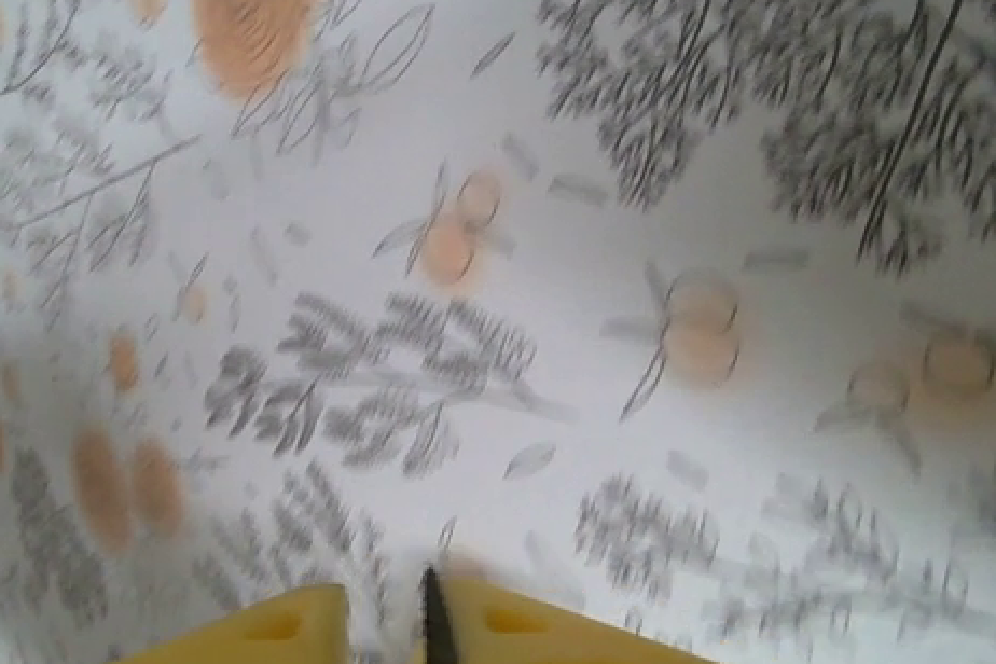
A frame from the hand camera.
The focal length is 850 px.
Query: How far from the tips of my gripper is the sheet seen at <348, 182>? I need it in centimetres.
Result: Around 9.3 centimetres.
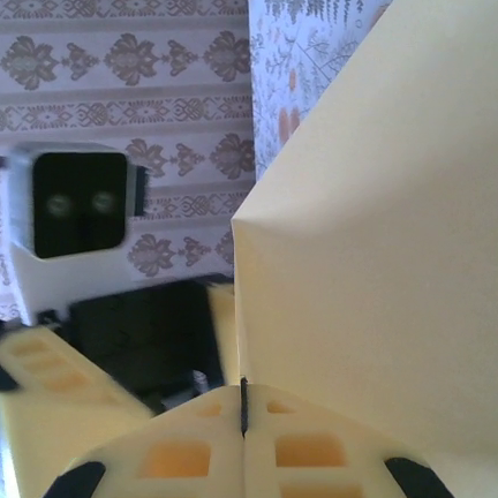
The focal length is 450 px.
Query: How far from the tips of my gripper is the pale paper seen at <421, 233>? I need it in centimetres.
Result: Around 10.0 centimetres.
